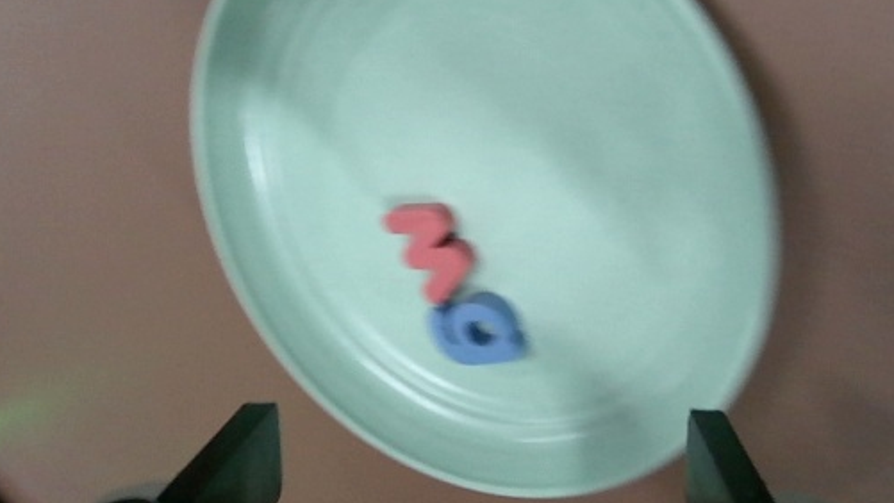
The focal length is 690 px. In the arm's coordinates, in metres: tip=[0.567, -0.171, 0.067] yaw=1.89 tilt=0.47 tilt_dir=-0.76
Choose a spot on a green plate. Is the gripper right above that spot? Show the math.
Green plate: pixel (309, 15)
Spot straight below the gripper: (584, 314)
Error right in the picture ≈ -0.096 m
Error up in the picture ≈ 0.094 m
Picture right, in the arm's axes = (cos(yaw), sin(yaw)) = (cos(1.89), sin(1.89)) = (-0.314, 0.949)
Picture up, in the arm's axes = (-sin(yaw), cos(yaw)) = (-0.949, -0.314)
Move = error right × picture right + error up × picture up = -0.096 × (-0.314, 0.949) + 0.094 × (-0.949, -0.314) = (-0.059, -0.121) m
New position = tip + move = (0.567, -0.171) + (-0.059, -0.121) = (0.508, -0.292) m
Length of the move = √((-0.059)² + (-0.121)²) = 0.135 m
Lined up (within 0.02 m)? 0.135 ≥ 0.02, so no
